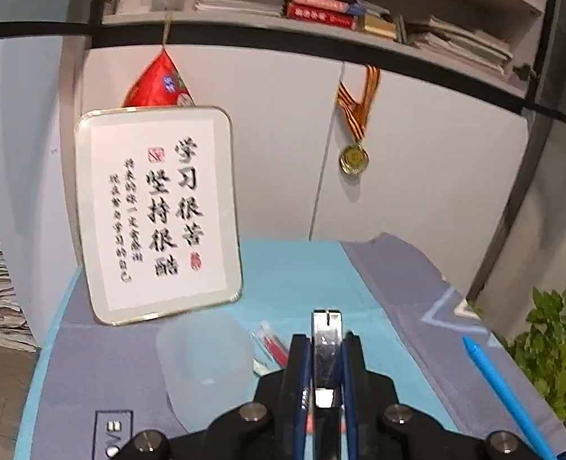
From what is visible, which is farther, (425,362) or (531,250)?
(531,250)

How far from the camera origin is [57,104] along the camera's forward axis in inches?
20.35

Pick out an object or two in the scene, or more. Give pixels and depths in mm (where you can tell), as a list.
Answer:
- medal [353,156]: 696 mm
- framed calligraphy board [160,214]: 380 mm
- metal ruler [327,454]

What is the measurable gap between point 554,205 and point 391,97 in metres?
0.55

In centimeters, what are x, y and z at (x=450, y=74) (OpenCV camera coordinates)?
(36.9, -36.8, 66.4)

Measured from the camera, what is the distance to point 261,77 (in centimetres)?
61.3

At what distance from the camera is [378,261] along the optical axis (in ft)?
1.84

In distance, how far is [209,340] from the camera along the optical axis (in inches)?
9.80

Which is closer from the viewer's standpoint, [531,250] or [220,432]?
[220,432]

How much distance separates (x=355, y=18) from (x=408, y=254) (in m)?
0.49

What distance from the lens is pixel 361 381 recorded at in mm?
90

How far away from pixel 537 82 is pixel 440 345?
753mm

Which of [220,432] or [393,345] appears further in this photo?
[393,345]

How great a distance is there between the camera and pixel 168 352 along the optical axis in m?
0.23

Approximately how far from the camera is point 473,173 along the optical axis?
0.76m

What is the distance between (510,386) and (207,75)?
0.70 metres

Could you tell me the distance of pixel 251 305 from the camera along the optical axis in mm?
427

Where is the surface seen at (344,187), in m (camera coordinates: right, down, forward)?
(0.135, -0.094, 0.747)
